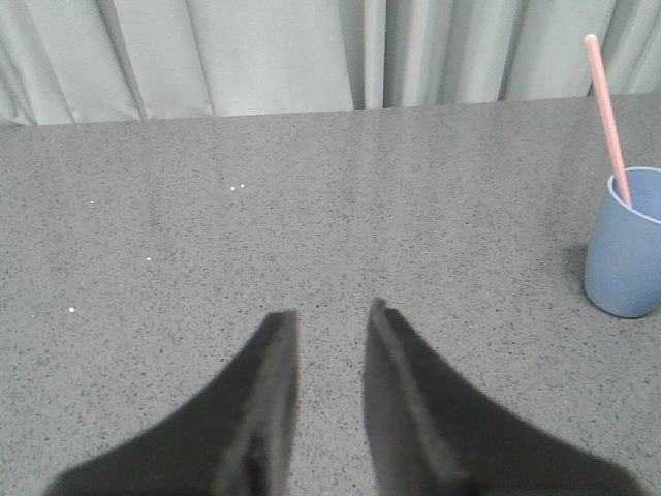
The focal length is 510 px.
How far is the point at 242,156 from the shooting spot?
24.49 inches

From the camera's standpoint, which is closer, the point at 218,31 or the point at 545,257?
the point at 545,257

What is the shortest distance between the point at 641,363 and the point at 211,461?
1.356 ft

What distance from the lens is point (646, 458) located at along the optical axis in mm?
325

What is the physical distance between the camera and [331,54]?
0.672m

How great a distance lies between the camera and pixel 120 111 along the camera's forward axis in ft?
2.242

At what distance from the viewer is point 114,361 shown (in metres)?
0.385

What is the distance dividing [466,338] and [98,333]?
29.2 centimetres

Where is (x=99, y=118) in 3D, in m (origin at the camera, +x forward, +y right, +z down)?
(0.686, -0.312, -0.143)

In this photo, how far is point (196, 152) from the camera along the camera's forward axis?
24.74 inches

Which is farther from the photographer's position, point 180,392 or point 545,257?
point 545,257

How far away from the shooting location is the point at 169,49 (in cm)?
63.2

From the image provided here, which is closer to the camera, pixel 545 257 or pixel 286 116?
pixel 545 257

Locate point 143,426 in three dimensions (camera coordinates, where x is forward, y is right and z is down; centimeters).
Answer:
(34.3, -12.7, 13.5)

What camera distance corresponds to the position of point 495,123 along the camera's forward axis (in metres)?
0.691

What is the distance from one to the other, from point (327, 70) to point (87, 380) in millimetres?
480

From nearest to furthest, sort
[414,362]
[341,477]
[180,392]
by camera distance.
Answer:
[414,362], [341,477], [180,392]

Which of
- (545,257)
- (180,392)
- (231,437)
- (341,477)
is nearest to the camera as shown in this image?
(231,437)

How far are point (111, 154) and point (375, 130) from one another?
0.335m

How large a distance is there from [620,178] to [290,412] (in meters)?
0.378

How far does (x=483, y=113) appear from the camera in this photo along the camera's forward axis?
716 mm

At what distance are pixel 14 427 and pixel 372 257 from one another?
304 millimetres

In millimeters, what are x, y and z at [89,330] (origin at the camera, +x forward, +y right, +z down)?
(409, -194, 84)
